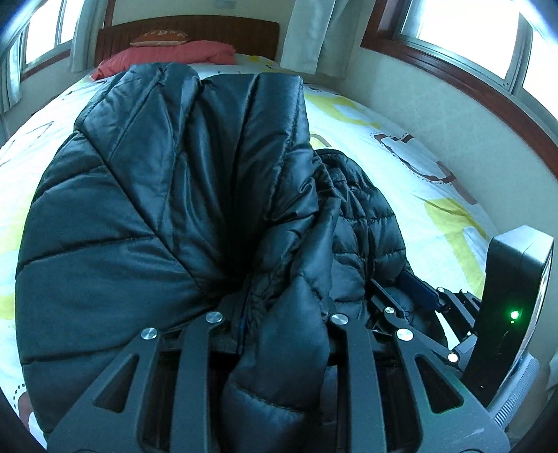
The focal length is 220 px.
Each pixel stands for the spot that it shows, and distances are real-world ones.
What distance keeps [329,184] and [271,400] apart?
11.7 cm

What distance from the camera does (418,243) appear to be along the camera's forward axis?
252 millimetres

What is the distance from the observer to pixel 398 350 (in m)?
0.059

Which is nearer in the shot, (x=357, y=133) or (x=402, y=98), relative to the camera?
(x=357, y=133)

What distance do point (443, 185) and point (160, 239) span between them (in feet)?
1.788

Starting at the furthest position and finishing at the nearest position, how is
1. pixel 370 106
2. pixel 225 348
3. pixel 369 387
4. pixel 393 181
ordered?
pixel 370 106
pixel 393 181
pixel 225 348
pixel 369 387

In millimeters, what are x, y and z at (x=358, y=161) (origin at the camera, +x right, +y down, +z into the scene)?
(143, -116, 361)

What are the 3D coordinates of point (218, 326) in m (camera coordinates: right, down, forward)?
(-0.023, 0.038, 0.073)

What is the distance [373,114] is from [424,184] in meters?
0.416

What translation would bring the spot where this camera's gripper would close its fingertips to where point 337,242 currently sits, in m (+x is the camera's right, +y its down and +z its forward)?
(0.037, -0.024, 0.002)

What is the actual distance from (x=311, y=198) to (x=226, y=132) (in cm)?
6.4

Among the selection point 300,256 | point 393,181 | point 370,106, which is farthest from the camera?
point 370,106

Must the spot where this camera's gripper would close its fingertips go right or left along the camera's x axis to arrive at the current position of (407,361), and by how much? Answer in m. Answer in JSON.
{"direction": "right", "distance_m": 0.043}

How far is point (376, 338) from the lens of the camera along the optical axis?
74mm

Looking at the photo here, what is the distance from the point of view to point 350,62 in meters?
0.733

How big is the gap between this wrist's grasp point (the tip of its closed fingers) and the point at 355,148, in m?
0.365

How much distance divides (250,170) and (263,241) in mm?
39

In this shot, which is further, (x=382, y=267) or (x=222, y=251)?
(x=382, y=267)

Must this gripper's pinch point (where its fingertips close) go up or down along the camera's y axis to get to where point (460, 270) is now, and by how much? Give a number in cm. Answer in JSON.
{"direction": "down", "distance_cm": 3.4}

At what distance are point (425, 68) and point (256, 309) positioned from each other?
0.834m

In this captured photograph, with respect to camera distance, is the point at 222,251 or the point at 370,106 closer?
the point at 222,251

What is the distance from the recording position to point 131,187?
107mm

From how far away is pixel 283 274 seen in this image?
0.094 metres

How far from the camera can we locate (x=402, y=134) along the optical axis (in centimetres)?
56.3

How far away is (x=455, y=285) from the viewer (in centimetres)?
21.5

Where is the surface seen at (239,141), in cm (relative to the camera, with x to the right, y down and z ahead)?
(-2.3, -4.8, 11.6)

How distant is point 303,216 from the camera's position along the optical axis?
110 millimetres
